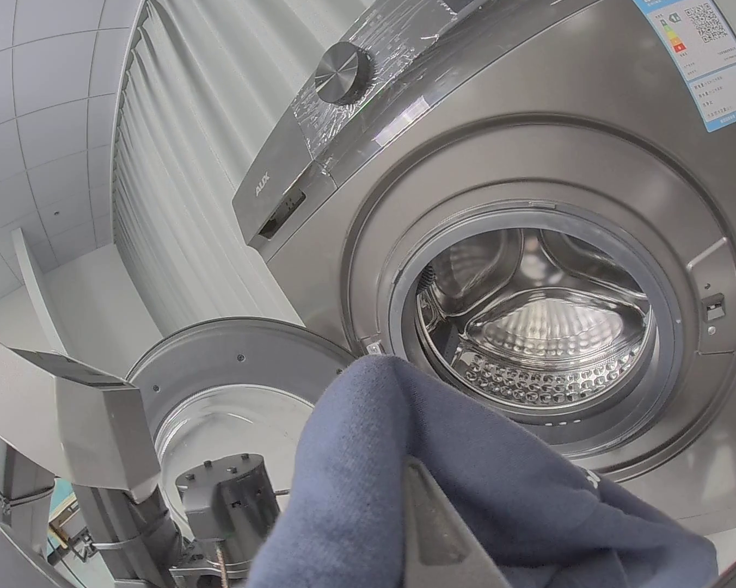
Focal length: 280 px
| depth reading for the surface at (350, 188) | 287 mm |
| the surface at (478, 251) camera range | 535 mm |
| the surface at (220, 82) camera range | 975 mm |
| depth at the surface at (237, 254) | 1379 mm |
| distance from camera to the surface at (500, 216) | 220 mm |
